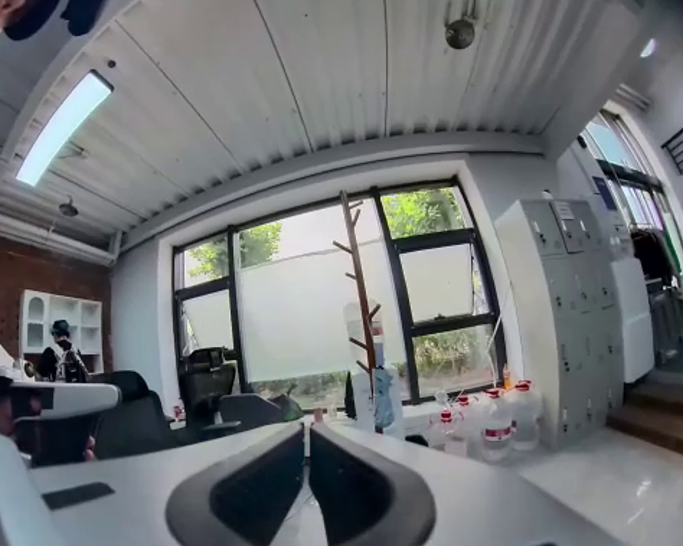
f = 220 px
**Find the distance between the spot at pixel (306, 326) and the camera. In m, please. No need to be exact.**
roughly 2.11 m

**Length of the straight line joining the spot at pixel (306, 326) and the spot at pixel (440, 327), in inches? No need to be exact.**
roughly 51 in

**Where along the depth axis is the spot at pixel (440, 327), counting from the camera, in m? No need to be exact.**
roughly 1.96 m

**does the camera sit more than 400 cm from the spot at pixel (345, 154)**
no

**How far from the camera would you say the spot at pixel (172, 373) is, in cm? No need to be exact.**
roughly 190 cm

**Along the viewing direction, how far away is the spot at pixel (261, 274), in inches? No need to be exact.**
roughly 91 in

